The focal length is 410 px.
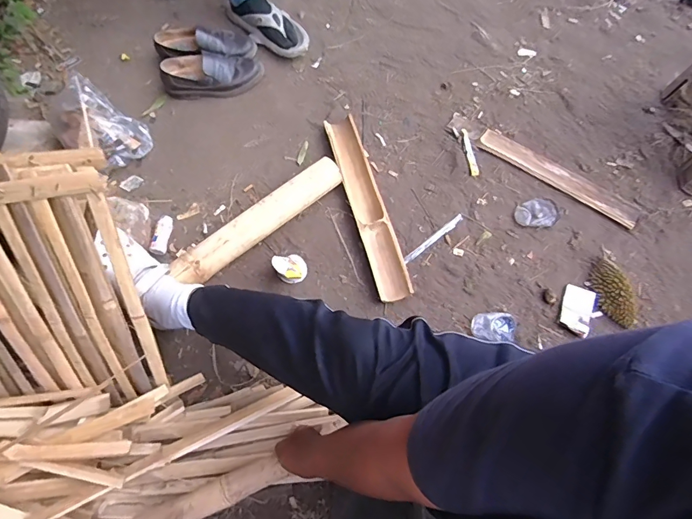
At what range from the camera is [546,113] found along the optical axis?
1.142 metres

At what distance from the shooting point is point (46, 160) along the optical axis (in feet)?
1.889

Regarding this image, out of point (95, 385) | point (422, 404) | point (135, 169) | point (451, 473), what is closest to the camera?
point (451, 473)

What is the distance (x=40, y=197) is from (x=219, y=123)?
25.10 inches

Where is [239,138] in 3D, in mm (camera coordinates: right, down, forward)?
(-290, -329, 1105)

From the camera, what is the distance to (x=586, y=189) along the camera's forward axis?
103.1cm

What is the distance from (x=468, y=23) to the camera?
1.265 meters

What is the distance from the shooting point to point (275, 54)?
117.4 centimetres

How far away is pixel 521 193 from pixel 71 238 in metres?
0.970

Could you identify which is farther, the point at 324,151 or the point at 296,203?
the point at 324,151

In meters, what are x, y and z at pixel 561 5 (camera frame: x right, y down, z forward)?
(0.687, -0.810, 1.296)

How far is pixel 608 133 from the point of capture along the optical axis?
111.0 cm

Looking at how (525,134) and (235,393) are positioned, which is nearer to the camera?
(235,393)

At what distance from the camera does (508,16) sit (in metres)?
1.272

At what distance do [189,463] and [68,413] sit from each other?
22.9 centimetres

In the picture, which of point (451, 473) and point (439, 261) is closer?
point (451, 473)

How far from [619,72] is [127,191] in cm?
142.2

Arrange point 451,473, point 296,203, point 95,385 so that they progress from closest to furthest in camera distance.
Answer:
point 451,473 < point 95,385 < point 296,203

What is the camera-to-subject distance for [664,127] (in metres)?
1.111

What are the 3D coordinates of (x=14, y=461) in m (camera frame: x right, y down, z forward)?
(-0.539, 0.329, 0.661)

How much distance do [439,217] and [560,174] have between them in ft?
1.118

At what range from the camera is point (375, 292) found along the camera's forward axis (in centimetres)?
93.5

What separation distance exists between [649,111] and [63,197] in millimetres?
1420
